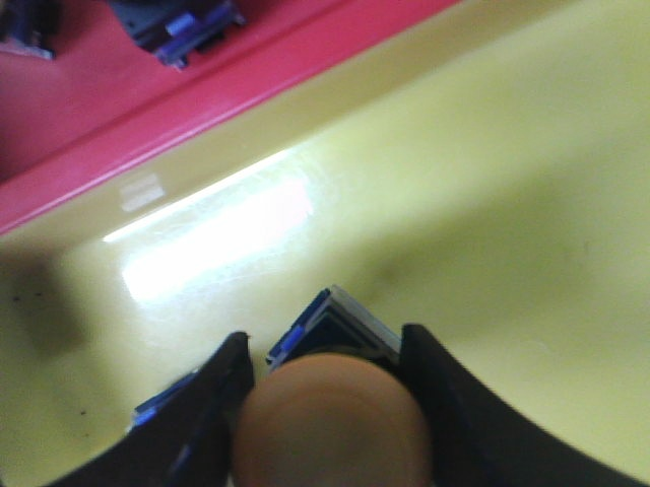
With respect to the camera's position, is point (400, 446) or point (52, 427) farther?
point (52, 427)

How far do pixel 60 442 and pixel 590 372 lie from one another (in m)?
0.201

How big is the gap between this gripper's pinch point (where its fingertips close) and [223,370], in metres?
0.032

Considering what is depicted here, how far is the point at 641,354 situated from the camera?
180 mm

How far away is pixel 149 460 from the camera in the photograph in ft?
0.220

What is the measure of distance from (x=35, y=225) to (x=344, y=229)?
0.343ft

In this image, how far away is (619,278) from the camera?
17.7 cm

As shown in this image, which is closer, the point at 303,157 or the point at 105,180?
the point at 105,180

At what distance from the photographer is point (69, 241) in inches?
7.40

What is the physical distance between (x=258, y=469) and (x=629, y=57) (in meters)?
0.171

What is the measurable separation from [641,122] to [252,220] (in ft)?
0.455

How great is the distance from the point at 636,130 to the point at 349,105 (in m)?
0.097

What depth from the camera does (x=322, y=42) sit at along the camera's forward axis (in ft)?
0.485

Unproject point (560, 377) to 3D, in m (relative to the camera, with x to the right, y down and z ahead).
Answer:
(0.087, 0.053, 0.183)

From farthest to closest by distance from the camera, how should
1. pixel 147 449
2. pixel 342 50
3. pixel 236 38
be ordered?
pixel 236 38 > pixel 342 50 > pixel 147 449

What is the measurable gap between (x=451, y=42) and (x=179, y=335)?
14.4 centimetres

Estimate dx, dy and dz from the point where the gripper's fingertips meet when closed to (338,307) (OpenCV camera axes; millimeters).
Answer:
(1, -12, 12)

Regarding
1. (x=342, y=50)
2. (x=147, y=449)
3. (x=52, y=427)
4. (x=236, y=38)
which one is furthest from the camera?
(x=52, y=427)

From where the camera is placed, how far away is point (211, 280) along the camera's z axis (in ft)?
0.625

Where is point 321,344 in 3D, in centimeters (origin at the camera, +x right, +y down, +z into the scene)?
(0.0, 2.9, 12.9)

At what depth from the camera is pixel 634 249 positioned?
17.5 centimetres

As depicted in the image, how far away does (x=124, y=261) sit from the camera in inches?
7.59

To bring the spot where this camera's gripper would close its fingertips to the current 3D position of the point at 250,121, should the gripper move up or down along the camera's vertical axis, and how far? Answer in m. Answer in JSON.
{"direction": "up", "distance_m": 0.067}

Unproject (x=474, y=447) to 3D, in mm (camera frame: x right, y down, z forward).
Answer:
(21, 29, 68)

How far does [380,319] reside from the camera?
187 mm

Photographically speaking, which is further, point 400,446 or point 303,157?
point 303,157

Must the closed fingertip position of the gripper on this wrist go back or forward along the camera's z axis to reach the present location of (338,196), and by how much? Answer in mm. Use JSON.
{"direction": "forward", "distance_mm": 66}
